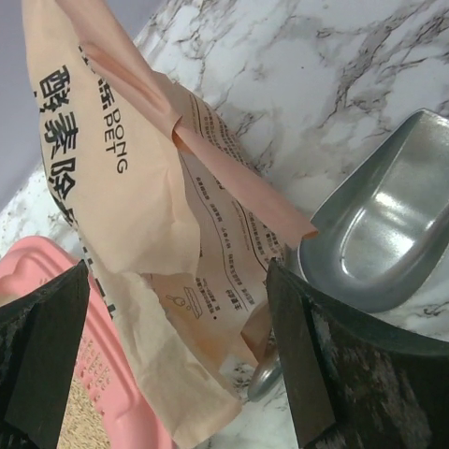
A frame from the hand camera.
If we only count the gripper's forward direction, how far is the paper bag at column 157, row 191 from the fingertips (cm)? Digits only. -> 3.6
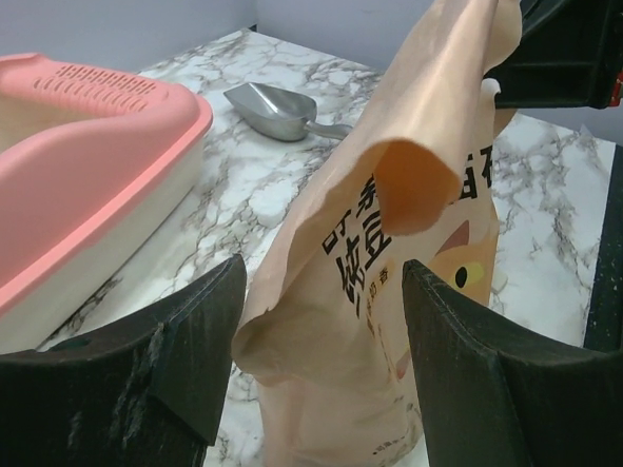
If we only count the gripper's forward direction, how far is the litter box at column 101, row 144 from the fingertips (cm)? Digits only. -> 15.8
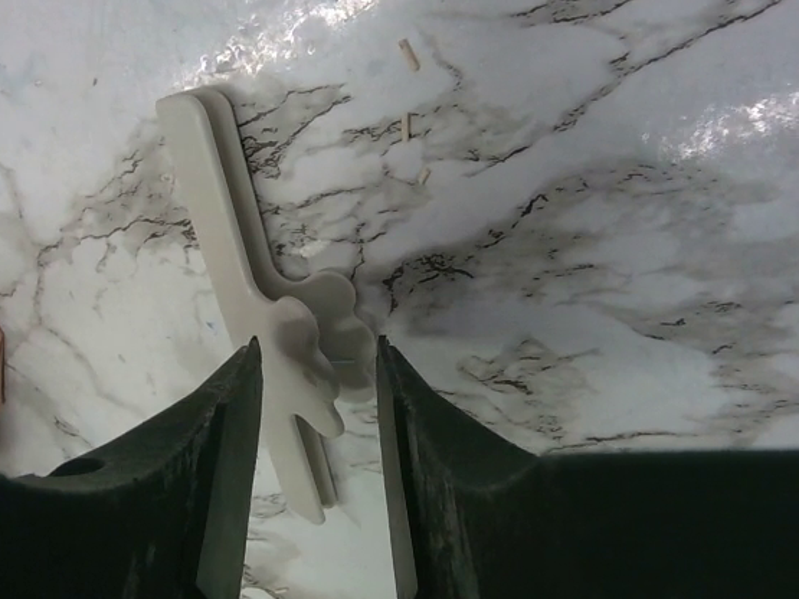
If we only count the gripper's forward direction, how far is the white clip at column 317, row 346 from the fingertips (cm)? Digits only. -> 0.9
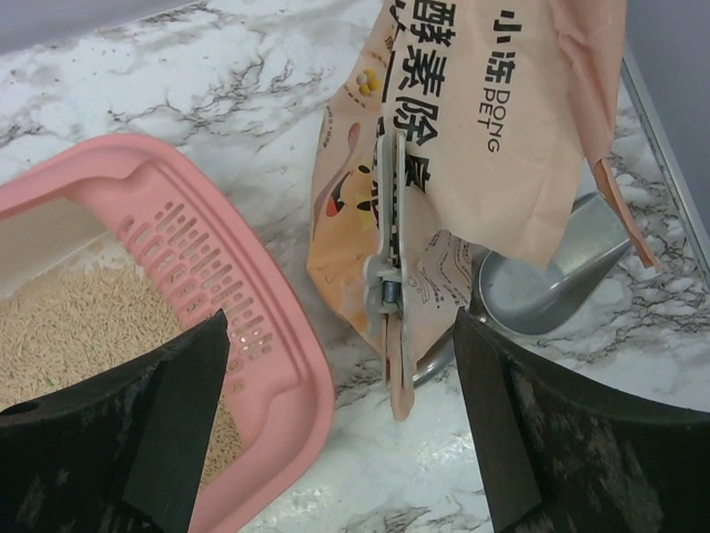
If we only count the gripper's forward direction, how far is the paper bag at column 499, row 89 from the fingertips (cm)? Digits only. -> 12.5
